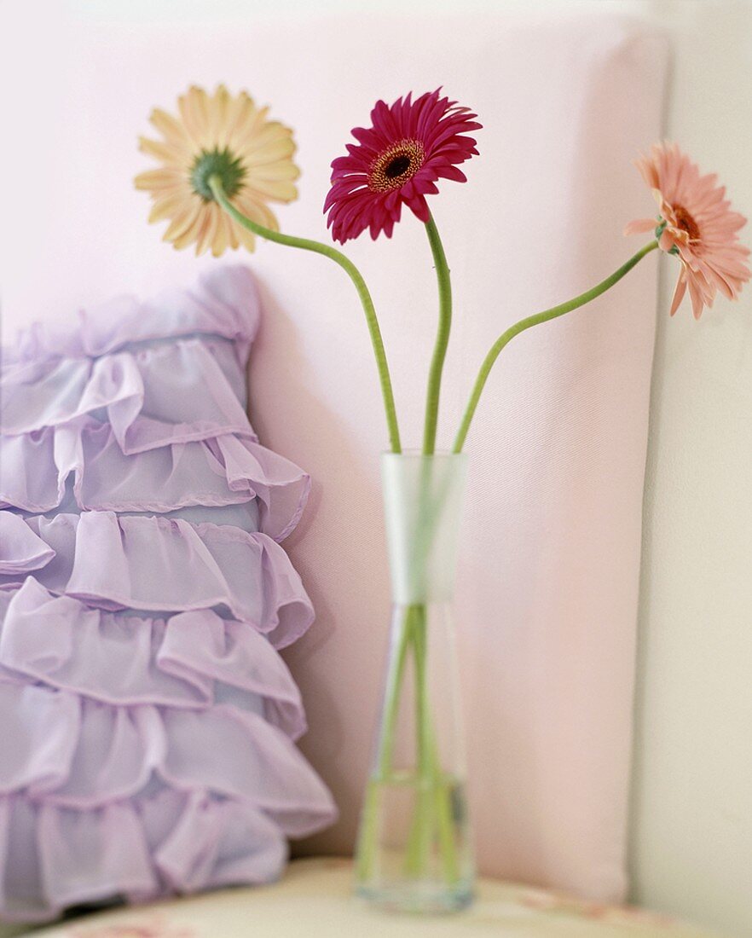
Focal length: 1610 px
- Depth estimate for the magenta gerbera daisy near x=398, y=163, please. Answer in a sentence.
- By my estimate, the magenta gerbera daisy near x=398, y=163 is 86.5 cm from the camera.
- Distance, the clear glass vase near x=420, y=703 to the peach gerbera daisy near x=694, y=228? Answer in a sentence.
- The peach gerbera daisy near x=694, y=228 lies at a distance from the clear glass vase near x=420, y=703 of about 29.8 cm.
- please estimate depth for the yellow gerbera daisy near x=222, y=156
Answer in a sentence.
- In camera coordinates, the yellow gerbera daisy near x=222, y=156 has a depth of 91.8 cm.
- Tell me the distance between the yellow gerbera daisy near x=222, y=156 and the magenta gerbera daisy near x=398, y=163. Answer in a sentence.
- In the real scene, the yellow gerbera daisy near x=222, y=156 and the magenta gerbera daisy near x=398, y=163 are separated by 11.4 cm, point to point.
- I'm trying to figure out how much farther back the spot at pixel x=679, y=671 is than the clear glass vase near x=420, y=703. Any idea? Answer in a sentence.
- Along the optical axis, the spot at pixel x=679, y=671 is offset behind the clear glass vase near x=420, y=703 by 12.5 cm.
- Say how far the spot at pixel x=680, y=530 is from the spot at pixel x=256, y=548. Answer in a sentence.
- The distance from the spot at pixel x=680, y=530 to the spot at pixel x=256, y=548 is 25.4 cm.
- Work out how far the peach gerbera daisy near x=694, y=228 is from the camera's viewpoint. Answer in a sentence.
- The camera sees the peach gerbera daisy near x=694, y=228 at a depth of 87.6 cm.
